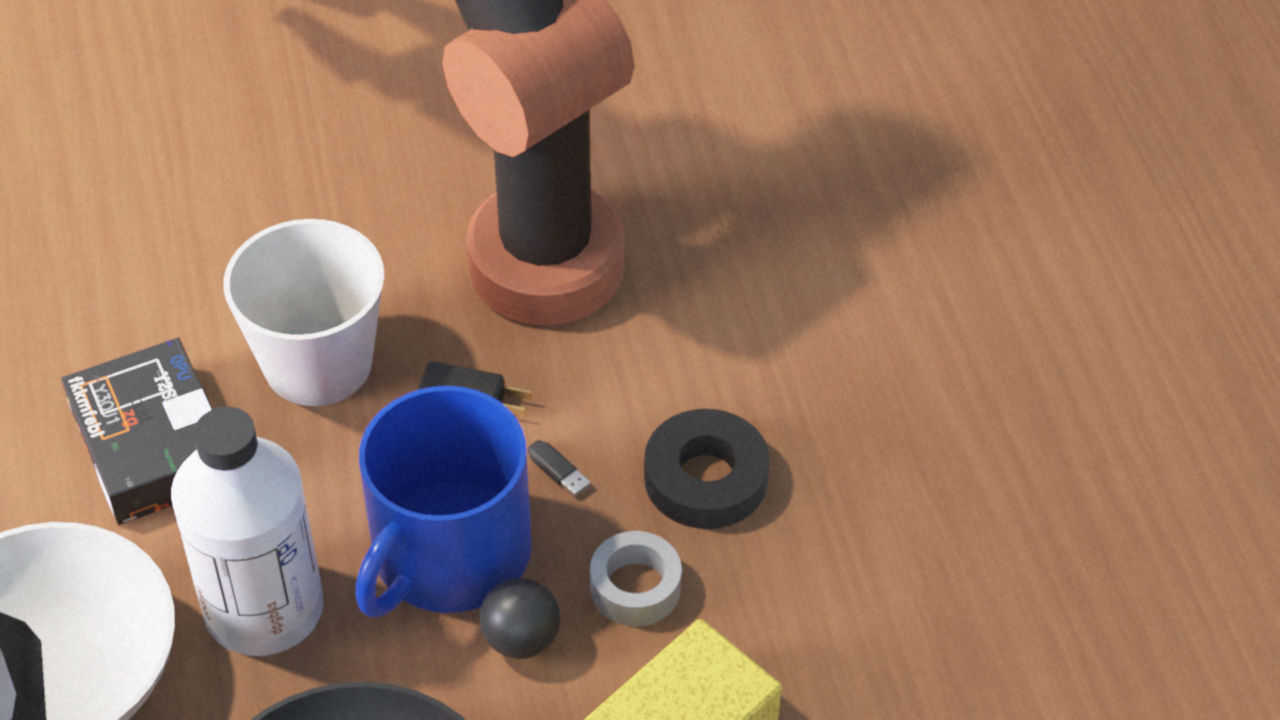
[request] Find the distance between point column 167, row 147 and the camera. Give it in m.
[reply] ~1.44 m
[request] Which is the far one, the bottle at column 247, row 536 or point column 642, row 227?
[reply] point column 642, row 227
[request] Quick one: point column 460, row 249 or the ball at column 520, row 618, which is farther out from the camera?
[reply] point column 460, row 249
